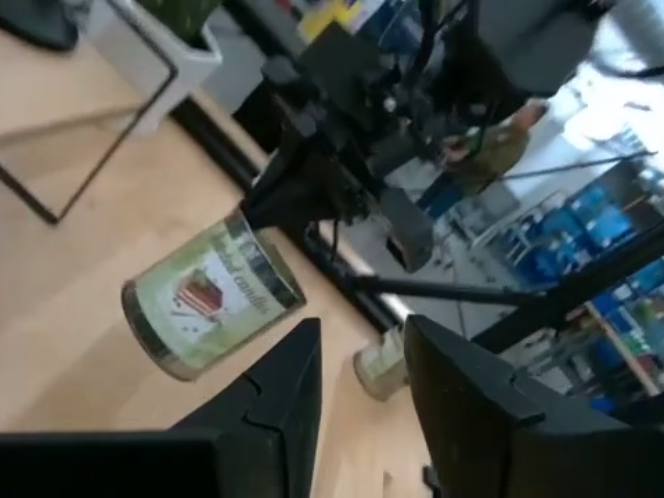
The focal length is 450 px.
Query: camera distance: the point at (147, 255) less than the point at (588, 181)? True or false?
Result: True.
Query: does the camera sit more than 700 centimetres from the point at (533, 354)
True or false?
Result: False.
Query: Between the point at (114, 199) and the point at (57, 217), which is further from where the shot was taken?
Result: The point at (114, 199).
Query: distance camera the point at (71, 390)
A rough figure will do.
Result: 30 centimetres.
